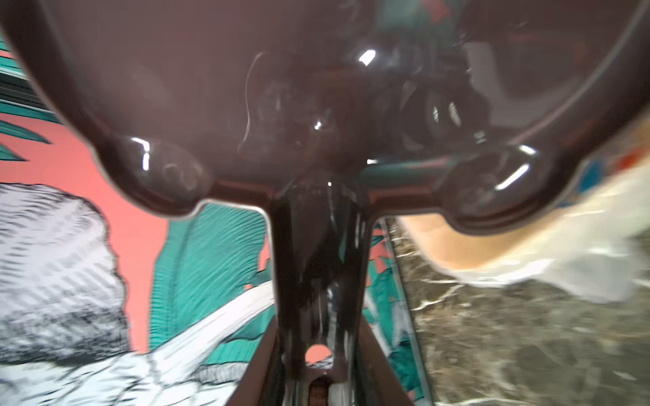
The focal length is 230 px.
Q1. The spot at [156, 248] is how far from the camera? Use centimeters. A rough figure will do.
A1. 40 cm

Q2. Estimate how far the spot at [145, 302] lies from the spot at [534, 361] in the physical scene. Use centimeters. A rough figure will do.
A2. 61 cm

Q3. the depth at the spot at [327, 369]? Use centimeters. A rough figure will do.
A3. 6 cm

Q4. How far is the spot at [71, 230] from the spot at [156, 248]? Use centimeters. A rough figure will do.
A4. 11 cm

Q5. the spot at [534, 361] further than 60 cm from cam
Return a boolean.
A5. false

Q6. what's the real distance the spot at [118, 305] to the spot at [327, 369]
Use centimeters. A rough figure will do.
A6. 42 cm

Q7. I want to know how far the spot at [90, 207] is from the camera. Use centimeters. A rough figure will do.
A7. 38 cm

